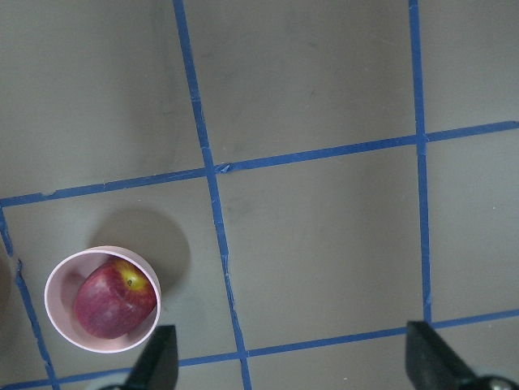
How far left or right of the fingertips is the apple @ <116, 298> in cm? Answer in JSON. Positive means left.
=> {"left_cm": 16}
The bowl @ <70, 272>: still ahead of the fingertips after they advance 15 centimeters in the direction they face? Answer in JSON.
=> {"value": true}
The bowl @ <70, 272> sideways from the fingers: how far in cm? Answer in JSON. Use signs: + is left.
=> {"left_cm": 22}
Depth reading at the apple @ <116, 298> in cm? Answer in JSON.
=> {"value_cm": 37}
